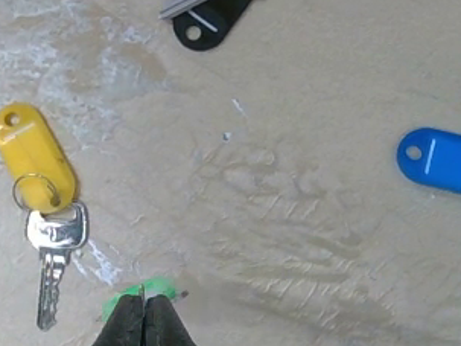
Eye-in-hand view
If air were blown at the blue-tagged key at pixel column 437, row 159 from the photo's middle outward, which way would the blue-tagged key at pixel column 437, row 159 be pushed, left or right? right
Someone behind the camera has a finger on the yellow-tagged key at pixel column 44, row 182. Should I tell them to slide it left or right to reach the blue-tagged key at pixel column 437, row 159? right
